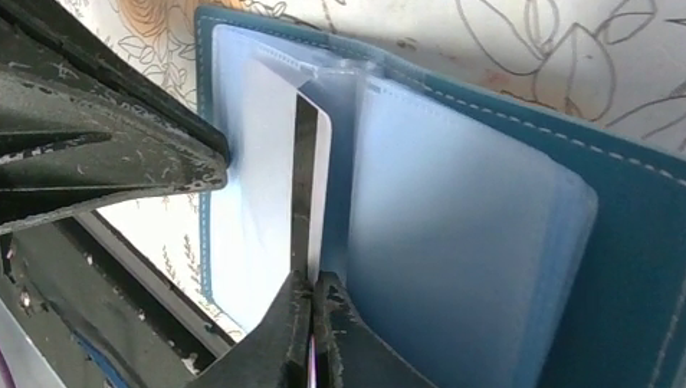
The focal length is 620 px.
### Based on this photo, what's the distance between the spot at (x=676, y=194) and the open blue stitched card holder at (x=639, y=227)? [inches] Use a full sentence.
Between the spot at (x=676, y=194) and the open blue stitched card holder at (x=639, y=227), the distance is 0.3 inches.

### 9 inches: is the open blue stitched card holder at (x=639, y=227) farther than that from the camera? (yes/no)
No.

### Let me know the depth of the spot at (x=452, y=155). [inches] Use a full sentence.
The camera's distance to the spot at (x=452, y=155) comes out to 4.9 inches.

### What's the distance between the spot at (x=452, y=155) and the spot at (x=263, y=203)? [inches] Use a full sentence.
A string stretched from the spot at (x=452, y=155) to the spot at (x=263, y=203) would measure 2.6 inches.

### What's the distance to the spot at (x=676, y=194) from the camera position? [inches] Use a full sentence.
From the lens, the spot at (x=676, y=194) is about 4.2 inches away.

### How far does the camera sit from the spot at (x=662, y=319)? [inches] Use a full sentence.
In this image, the depth of the spot at (x=662, y=319) is roughly 4.4 inches.

